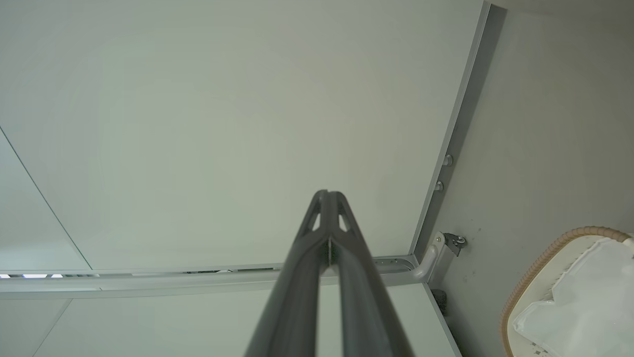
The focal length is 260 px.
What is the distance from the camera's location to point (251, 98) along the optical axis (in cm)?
62.4

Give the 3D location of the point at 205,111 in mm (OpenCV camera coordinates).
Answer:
(-275, -164, 626)

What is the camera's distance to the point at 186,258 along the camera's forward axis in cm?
88.3

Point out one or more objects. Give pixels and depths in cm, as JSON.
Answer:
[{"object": "caster", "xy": [453, 240], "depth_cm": 73.4}, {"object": "wall", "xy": [222, 121], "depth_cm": 64.4}, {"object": "floor", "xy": [549, 147], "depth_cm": 48.0}]

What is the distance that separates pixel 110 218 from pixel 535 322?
1.05 metres

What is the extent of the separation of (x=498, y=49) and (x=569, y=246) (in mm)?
506

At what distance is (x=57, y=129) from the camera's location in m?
0.60

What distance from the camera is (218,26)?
53.9 cm

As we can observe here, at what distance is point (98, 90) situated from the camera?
0.57m

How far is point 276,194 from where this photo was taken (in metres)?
0.78

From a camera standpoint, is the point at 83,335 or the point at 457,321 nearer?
the point at 83,335

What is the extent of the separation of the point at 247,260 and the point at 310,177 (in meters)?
0.40

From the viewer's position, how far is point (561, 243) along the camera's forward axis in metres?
0.33

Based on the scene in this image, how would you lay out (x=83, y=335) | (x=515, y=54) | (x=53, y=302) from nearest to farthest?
(x=515, y=54)
(x=83, y=335)
(x=53, y=302)

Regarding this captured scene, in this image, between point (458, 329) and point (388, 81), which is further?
point (458, 329)

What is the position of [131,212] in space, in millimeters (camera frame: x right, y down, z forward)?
(-551, 102, 752)

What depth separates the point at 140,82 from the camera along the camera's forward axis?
573mm

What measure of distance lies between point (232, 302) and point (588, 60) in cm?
98.8
